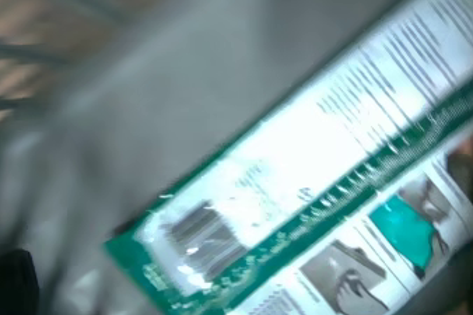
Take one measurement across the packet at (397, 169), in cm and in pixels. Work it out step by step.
True size ≈ 12.7 cm
Endpoints: (319, 72), (461, 247)
Size in the image = √((461 − 319)² + (247 − 72)²) = 225 px
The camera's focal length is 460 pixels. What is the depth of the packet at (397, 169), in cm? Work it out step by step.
Depth = focal length × true size / size in the image = 460 × 12.7 / 225 = 26.0 cm
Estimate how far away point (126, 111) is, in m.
0.259
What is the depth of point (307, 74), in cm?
25.4
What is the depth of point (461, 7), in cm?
24.4
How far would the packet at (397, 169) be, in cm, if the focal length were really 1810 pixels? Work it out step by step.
Depth = focal length × true size / size in the image = 1810 × 12.7 / 225 = 102.2 cm
